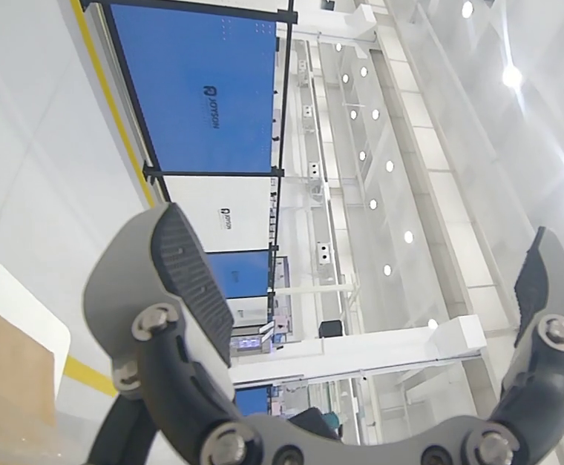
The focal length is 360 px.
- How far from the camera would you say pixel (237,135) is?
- 9.4 ft
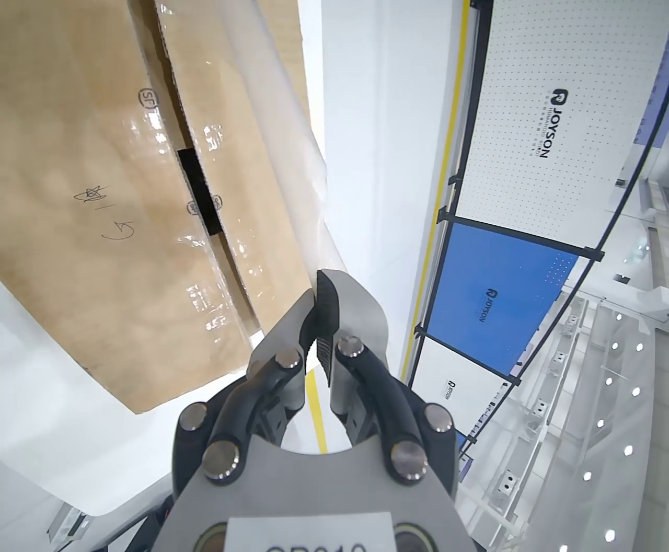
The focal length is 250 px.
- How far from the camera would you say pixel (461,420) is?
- 10.4 ft
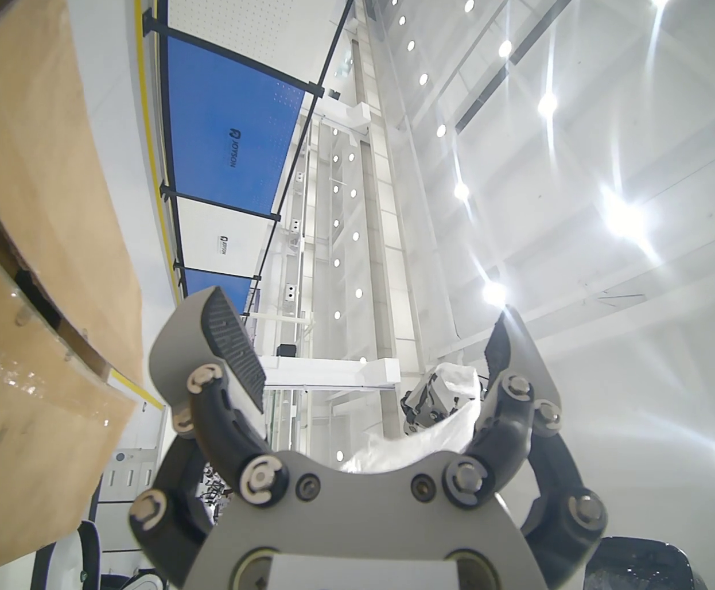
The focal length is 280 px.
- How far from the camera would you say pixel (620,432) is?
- 11.7 ft
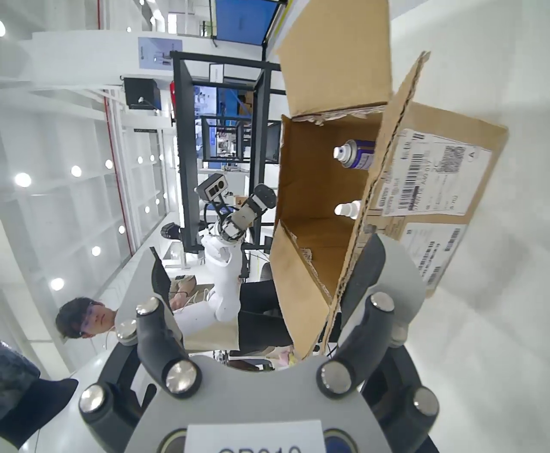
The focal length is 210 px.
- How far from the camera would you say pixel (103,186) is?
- 15.3 ft
